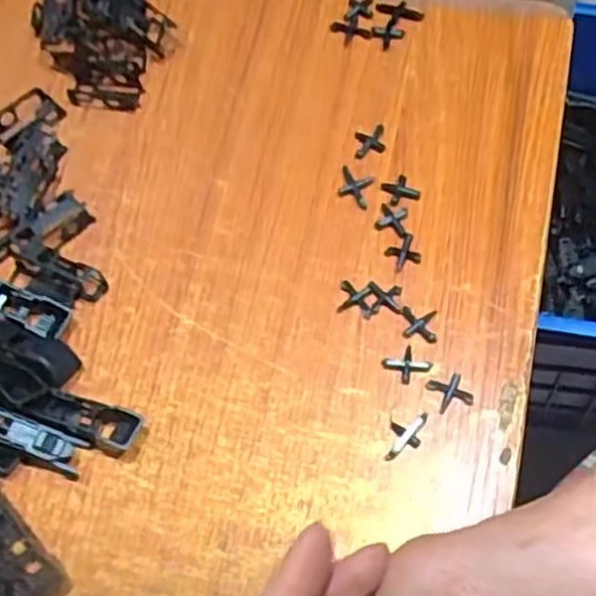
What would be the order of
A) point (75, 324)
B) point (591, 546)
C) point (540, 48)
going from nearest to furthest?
point (591, 546), point (75, 324), point (540, 48)

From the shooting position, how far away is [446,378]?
0.365m

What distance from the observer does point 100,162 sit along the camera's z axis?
461mm

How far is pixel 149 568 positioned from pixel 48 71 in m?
0.300

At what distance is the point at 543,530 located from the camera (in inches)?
8.85

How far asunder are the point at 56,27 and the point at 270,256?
0.200 metres

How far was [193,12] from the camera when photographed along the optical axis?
50.7cm

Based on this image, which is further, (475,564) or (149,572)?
(149,572)

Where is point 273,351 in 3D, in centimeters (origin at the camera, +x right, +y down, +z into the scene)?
(-1.2, 2.9, 39.1)

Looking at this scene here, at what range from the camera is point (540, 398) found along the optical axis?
876 millimetres

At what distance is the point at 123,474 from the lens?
0.371m

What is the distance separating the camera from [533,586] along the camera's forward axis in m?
0.216

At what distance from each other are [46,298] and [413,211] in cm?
19.8

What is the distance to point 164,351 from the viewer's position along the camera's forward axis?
0.399m

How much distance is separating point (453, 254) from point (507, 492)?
0.132m

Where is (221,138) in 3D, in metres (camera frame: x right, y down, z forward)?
(-0.040, -0.087, 0.460)

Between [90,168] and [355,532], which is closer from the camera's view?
[355,532]

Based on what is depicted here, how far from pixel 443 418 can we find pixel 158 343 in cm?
15.1

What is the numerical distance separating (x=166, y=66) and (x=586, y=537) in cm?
37.7

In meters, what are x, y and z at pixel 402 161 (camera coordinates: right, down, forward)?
(0.060, -0.074, 0.434)

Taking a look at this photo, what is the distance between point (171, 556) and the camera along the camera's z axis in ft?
1.136

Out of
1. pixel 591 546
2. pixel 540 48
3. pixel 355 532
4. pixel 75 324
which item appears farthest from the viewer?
pixel 540 48

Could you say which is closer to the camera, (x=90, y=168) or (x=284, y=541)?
(x=284, y=541)
